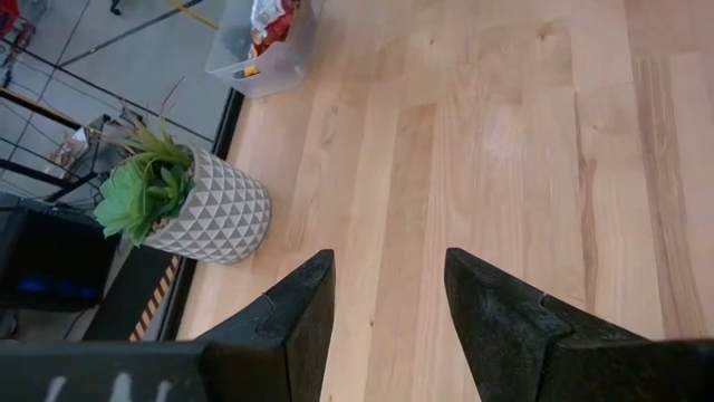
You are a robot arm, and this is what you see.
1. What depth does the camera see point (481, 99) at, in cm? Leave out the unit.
39.7
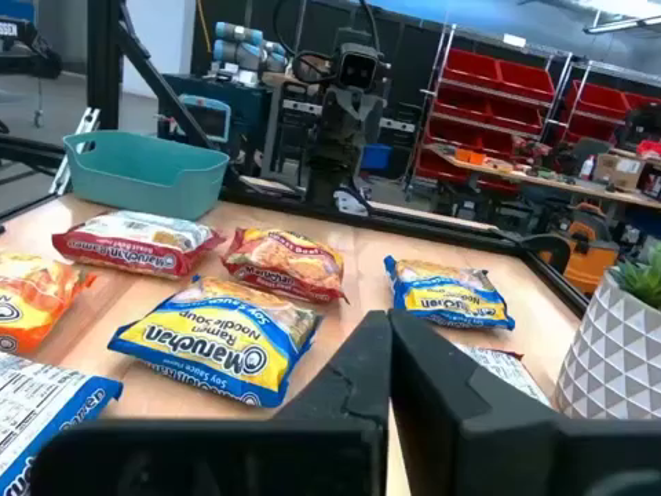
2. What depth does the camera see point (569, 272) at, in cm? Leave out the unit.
276.9
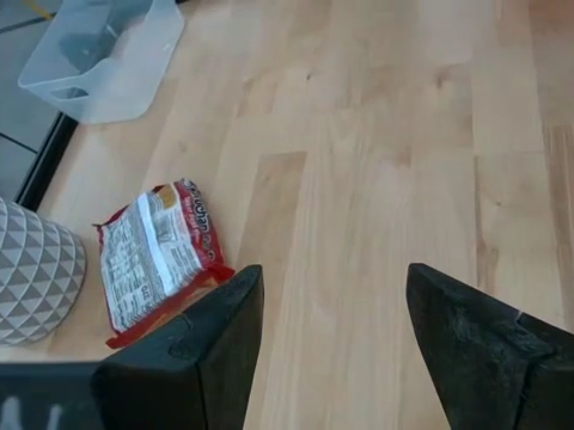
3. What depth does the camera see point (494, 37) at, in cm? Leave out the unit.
33.1
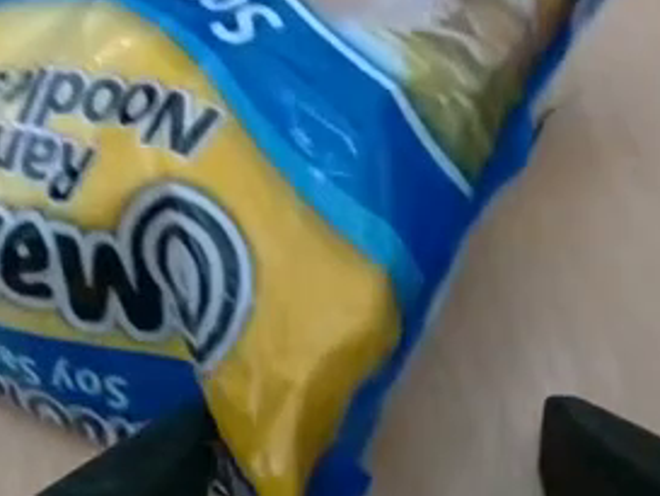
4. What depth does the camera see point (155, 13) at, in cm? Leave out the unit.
10.9
